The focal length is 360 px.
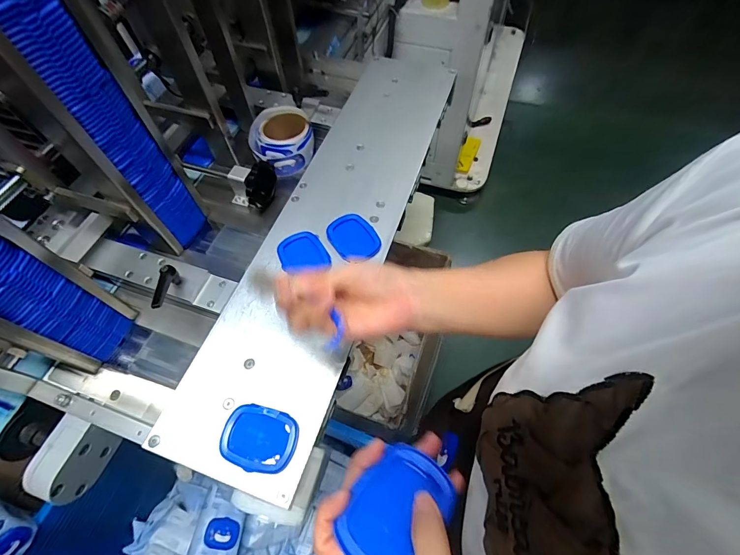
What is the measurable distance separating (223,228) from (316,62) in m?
0.445

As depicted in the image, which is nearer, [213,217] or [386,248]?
[386,248]

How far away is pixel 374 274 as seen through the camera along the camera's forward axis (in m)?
0.321

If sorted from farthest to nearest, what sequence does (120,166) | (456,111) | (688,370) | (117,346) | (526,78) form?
(526,78), (456,111), (117,346), (120,166), (688,370)

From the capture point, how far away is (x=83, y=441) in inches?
18.40

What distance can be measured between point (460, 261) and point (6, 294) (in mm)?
1530

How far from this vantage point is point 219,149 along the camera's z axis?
63.8 cm

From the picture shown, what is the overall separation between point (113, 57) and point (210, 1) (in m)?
0.155

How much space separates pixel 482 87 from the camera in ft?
6.525

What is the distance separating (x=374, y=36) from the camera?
3.415 ft

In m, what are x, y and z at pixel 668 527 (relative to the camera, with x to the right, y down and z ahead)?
(0.138, 0.116, 0.169)

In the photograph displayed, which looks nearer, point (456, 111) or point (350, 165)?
point (350, 165)

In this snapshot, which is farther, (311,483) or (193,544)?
(193,544)

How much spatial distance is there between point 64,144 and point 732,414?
59.3cm

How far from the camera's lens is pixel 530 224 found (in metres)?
1.976

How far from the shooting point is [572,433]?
209 mm

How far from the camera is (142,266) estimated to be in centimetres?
51.3

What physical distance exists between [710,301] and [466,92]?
4.700ft

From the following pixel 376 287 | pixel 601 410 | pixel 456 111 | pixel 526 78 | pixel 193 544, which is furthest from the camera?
pixel 526 78

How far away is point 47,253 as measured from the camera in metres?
0.394

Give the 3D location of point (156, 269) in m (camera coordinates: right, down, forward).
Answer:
(-0.298, -0.011, 0.510)

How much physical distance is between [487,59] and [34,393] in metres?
2.351

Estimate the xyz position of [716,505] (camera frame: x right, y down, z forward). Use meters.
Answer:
(0.150, 0.099, 0.158)
